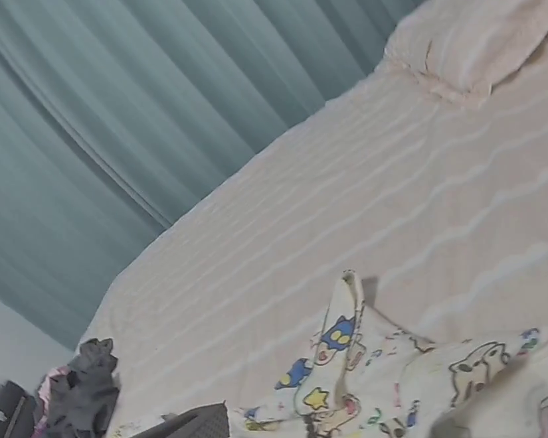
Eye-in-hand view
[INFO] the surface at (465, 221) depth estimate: 0.304 m
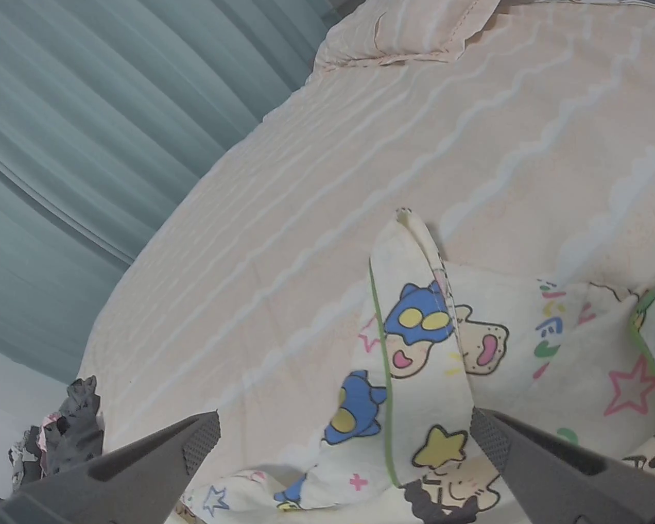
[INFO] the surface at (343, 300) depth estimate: 0.188 m
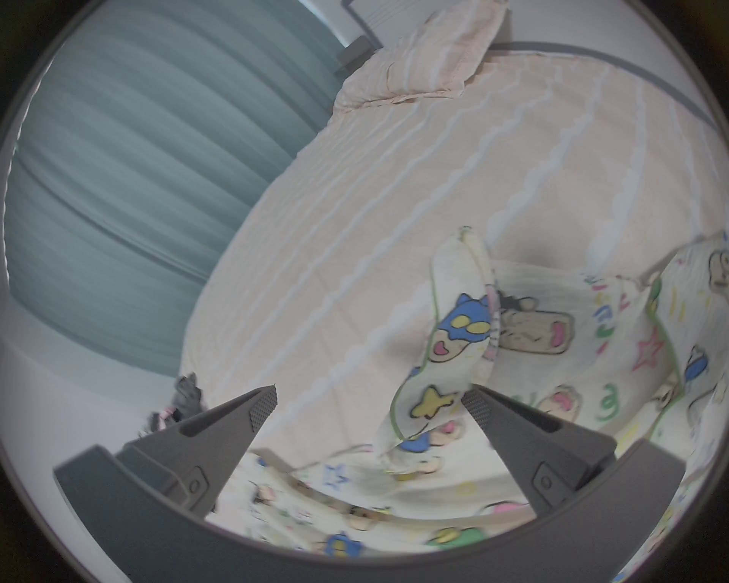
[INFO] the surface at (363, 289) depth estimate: 0.200 m
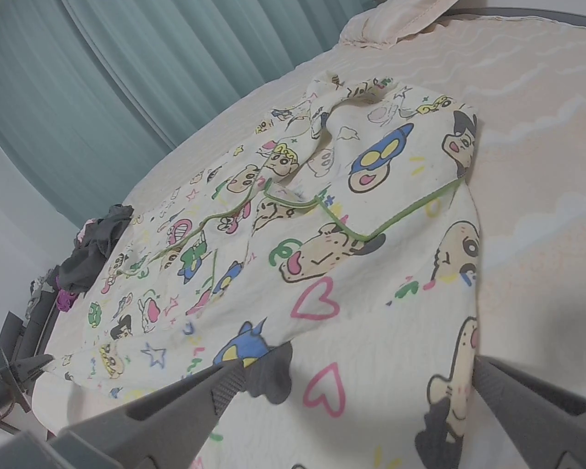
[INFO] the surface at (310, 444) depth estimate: 0.074 m
